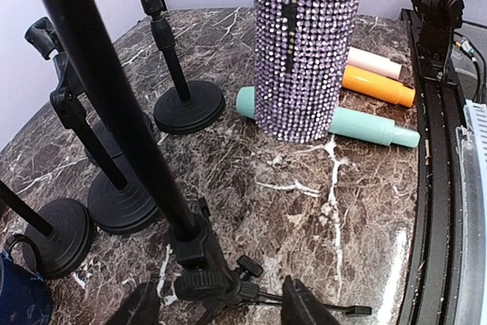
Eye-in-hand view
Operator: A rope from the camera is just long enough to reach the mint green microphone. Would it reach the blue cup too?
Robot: yes
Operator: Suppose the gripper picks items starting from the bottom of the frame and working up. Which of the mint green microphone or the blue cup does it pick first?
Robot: the blue cup
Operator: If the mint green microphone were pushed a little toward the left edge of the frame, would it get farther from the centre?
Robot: no
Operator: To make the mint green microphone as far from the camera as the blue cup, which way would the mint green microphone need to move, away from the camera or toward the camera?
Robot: toward the camera
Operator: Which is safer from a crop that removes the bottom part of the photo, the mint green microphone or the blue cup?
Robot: the mint green microphone
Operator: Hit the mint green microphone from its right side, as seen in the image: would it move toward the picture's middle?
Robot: yes
